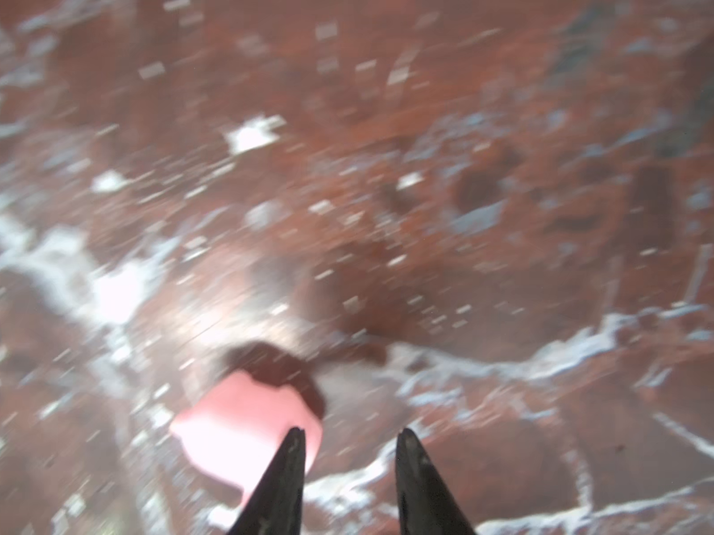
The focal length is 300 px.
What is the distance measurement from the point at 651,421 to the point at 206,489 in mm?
188

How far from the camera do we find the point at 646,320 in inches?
4.44

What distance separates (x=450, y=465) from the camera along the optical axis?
0.421ft

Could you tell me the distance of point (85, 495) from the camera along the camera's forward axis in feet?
0.43

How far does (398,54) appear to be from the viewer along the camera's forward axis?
89mm

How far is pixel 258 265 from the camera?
10.5 cm

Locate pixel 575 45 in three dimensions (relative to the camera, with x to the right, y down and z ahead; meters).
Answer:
(0.063, -0.060, 0.090)

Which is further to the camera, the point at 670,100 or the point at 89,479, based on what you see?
the point at 89,479

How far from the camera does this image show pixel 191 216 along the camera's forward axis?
0.328ft

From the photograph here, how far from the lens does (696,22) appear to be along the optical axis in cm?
8.9

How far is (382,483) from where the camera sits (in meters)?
0.13

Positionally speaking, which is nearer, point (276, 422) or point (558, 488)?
point (276, 422)

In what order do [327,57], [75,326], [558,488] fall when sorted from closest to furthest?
[327,57], [75,326], [558,488]

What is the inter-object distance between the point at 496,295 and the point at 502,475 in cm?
7.8

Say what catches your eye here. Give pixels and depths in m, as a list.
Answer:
- pig [244, 435]: 0.097 m

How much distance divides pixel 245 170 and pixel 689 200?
5.68 inches

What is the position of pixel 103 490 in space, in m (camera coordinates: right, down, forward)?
(-0.115, 0.094, 0.131)

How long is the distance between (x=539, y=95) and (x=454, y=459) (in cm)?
12.9
